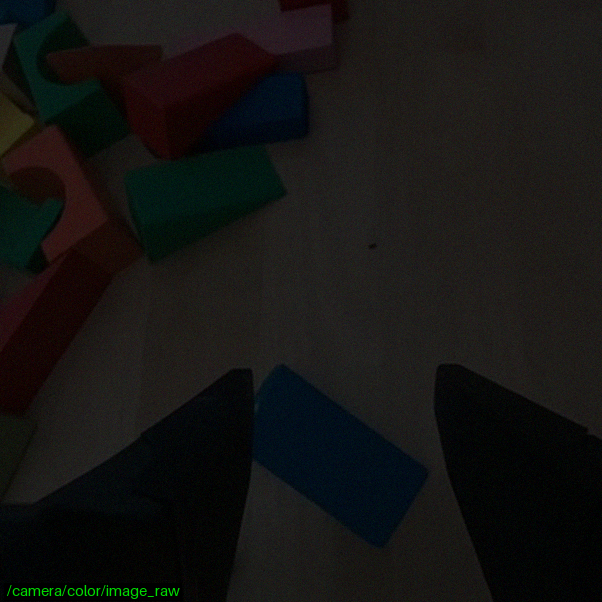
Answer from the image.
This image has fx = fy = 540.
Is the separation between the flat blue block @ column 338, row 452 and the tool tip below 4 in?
yes

